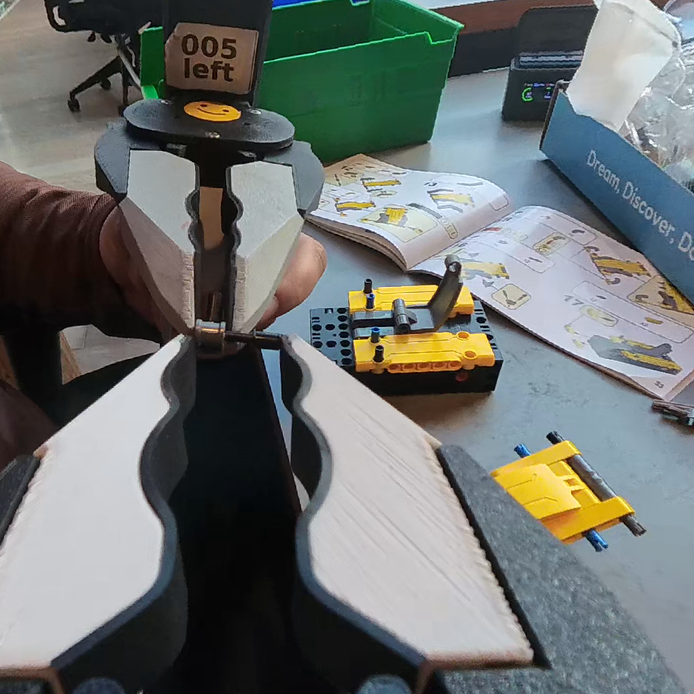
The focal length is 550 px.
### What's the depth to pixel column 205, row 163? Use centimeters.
23.0

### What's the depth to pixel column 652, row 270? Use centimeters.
43.0

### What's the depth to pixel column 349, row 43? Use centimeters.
71.5

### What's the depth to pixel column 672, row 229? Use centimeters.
41.5

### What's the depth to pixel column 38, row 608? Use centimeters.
5.9

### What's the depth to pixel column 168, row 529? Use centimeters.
7.4

